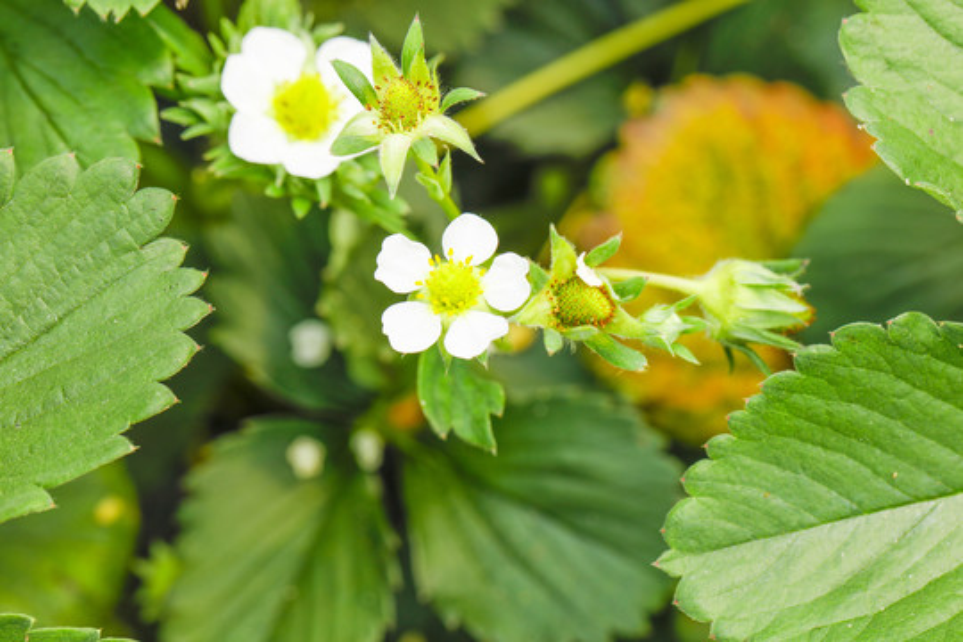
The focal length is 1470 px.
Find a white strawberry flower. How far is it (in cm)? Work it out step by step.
Location: (452, 289)
Opposite edges: (382, 316), (526, 266)
Apparent span = sqrt((526 - 382)^2 + (316 - 266)^2) = 152 px
True span: about 2.4 cm
Distance = focal length * true span / apparent span = 1470 * 2.4 / 152 = 23.2 cm
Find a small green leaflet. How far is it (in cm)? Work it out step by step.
Location: (459, 398)
Opposite edges: (421, 353), (494, 450)
Apparent span = sqrt((494 - 421)^2 + (450 - 353)^2) = 121 px
True span: about 2.0 cm
Distance = focal length * true span / apparent span = 1470 * 2.0 / 121 = 24.3 cm
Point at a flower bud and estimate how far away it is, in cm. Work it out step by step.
Location: (755, 302)
Opposite edges: (699, 295), (810, 307)
Apparent span = sqrt((810 - 699)^2 + (307 - 295)^2) = 112 px
True span: about 1.8 cm
Distance = focal length * true span / apparent span = 1470 * 1.8 / 112 = 23.6 cm
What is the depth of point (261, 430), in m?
0.313
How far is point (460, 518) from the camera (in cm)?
31.8
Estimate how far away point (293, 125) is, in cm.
25.2
